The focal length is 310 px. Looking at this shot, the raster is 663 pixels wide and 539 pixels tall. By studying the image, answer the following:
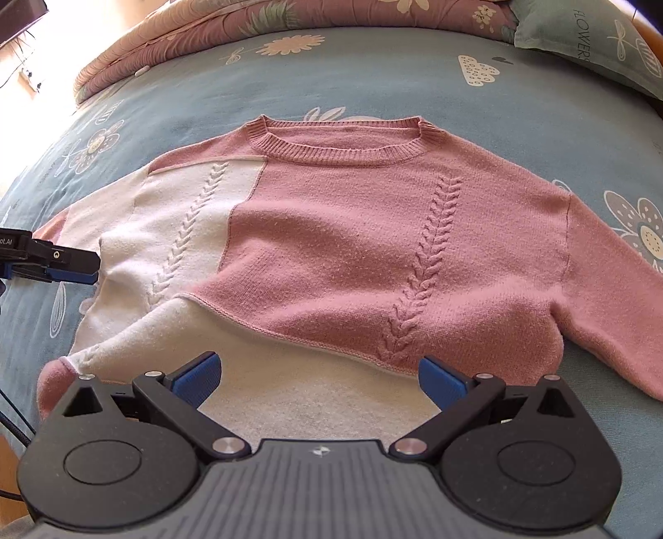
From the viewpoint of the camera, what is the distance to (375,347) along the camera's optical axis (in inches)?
7.60

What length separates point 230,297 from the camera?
0.731ft

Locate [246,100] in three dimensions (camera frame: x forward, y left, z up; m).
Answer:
(0.413, 0.117, 0.291)

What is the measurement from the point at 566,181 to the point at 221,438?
1.215 ft

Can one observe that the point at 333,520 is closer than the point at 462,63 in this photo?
Yes

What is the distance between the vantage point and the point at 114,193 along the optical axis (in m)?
0.356

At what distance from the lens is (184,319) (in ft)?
0.680

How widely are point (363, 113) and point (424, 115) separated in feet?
0.245

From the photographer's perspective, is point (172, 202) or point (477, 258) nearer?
point (477, 258)

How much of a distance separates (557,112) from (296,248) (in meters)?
0.430

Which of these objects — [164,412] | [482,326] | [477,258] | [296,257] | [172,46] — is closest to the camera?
[164,412]

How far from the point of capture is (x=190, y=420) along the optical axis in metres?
0.065

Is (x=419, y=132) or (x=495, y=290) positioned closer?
(x=495, y=290)

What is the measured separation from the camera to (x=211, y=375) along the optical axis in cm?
12.1

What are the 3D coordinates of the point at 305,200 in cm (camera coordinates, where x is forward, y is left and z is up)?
(27.4, 1.4, 7.6)

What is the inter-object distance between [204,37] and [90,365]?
0.909 m

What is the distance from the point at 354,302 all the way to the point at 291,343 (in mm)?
51

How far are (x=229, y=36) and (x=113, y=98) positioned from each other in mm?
397

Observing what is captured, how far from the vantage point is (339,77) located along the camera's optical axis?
1.306 ft

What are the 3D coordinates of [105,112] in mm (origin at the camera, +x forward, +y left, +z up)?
(604, 606, 485)

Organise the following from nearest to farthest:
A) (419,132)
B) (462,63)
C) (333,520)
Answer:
(333,520), (419,132), (462,63)

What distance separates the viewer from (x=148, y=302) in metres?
0.253

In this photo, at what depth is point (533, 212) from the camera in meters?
0.225
